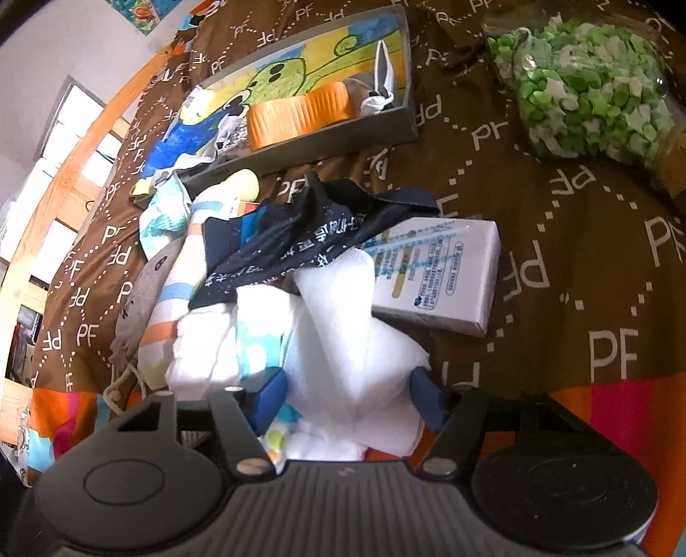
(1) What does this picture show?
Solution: A gripper holds a white cloth above a brown patterned bed cover strewn with fabric items, a white box, a tray with a colourful interior and a clear container of green and white pieces.
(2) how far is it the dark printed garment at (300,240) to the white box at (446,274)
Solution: about 2.9 inches
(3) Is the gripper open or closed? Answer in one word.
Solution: Open
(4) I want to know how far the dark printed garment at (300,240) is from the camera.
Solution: about 6.3 inches
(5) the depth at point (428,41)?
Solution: about 9.7 inches
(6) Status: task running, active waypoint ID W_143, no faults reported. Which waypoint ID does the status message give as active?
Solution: Waypoint W_143
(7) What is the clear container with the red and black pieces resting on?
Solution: The pieces in the clear container are green and white, not red and black, and it rests on the brown bed cover.
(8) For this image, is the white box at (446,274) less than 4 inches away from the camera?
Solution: no
